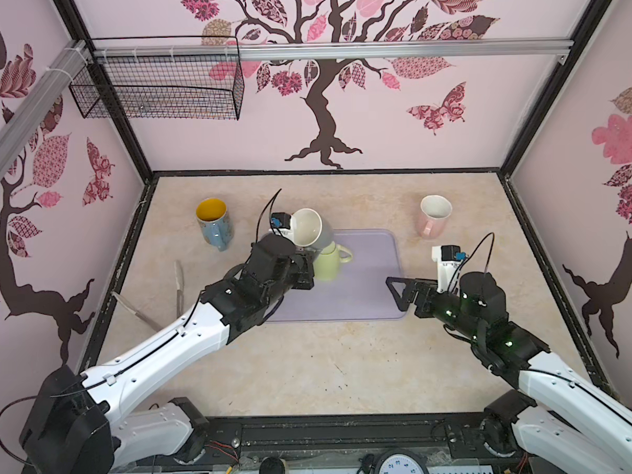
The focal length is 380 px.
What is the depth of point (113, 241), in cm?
103.7
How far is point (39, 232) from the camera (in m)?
0.80
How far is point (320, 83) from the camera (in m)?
1.05
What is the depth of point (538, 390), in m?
0.55
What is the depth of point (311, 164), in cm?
125.9
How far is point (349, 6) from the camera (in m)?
0.88
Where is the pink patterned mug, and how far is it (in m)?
(431, 220), 0.987 m
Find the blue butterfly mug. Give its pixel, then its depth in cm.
(215, 224), 98.4 cm
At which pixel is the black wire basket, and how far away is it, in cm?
(165, 78), 96.4 cm
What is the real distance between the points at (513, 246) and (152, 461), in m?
1.01
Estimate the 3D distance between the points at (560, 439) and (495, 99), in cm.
85.6
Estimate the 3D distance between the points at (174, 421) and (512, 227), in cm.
98.7
